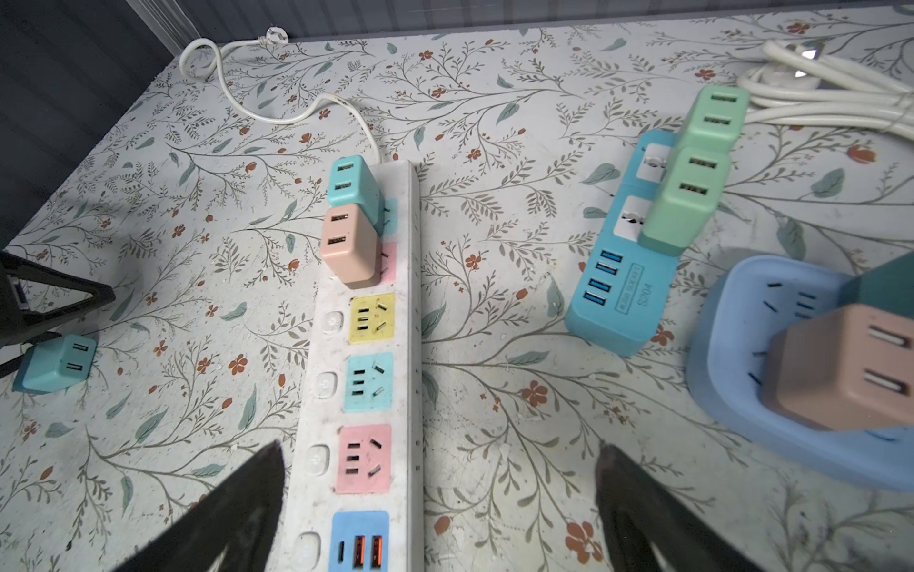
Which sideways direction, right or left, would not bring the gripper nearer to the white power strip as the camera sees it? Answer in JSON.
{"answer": "right"}
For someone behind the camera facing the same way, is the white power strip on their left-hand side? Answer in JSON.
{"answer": "yes"}
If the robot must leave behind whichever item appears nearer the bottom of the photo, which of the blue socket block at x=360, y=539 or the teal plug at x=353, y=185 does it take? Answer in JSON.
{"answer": "the teal plug"}
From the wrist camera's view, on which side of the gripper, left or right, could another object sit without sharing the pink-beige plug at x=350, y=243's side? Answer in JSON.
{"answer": "right"}
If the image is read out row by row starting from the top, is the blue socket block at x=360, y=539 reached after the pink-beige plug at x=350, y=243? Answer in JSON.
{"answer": "yes"}
